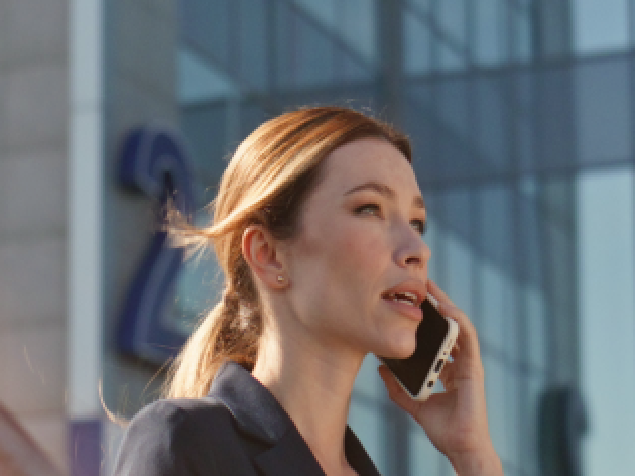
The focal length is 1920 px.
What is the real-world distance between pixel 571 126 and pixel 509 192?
2.95ft

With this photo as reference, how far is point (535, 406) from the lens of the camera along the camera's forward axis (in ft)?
61.8

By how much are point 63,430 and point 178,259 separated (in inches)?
61.2

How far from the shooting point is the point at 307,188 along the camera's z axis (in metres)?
2.47

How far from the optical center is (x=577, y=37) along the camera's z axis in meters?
18.9

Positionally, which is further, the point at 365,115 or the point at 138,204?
the point at 138,204

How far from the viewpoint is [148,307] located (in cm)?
1403

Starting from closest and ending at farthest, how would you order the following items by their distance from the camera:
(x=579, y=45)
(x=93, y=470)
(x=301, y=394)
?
1. (x=301, y=394)
2. (x=93, y=470)
3. (x=579, y=45)

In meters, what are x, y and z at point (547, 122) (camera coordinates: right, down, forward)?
(2.24, -1.12, 18.95)

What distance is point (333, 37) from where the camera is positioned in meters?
18.2

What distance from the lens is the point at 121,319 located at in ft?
45.9

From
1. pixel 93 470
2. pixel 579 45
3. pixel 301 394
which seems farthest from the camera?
pixel 579 45

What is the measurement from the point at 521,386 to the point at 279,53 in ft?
14.2

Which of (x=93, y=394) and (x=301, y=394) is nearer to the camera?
(x=301, y=394)

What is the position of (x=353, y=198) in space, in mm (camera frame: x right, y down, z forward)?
(46, -50, 2448)

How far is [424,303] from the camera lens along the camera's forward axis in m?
2.76

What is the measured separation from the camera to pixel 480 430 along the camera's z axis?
2605 mm

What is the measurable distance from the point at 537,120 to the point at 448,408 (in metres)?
16.6

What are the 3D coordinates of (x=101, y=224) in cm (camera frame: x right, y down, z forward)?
(-158, -10, 1406)

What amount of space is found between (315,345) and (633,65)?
646 inches

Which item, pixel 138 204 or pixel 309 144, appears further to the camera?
pixel 138 204

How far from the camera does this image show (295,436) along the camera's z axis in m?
2.39

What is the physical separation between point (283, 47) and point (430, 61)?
2505 millimetres
